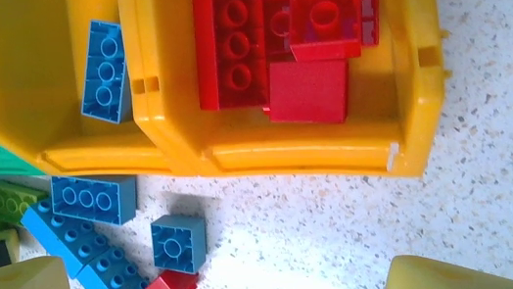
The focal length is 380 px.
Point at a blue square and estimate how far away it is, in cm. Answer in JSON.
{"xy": [107, 99], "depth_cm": 25.9}
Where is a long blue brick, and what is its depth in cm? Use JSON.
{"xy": [72, 240], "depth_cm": 28.7}
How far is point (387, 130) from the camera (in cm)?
18.8
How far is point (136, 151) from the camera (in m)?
0.229
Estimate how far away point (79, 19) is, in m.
0.279
